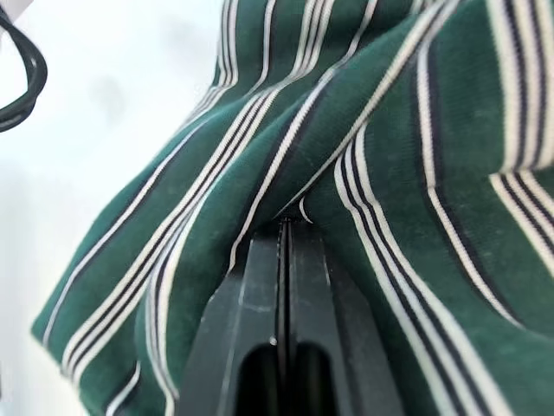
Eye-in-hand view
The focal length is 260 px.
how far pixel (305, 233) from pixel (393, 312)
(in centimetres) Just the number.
3.2
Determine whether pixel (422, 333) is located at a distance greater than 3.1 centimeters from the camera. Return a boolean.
true
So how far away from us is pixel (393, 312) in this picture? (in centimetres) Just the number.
7.0
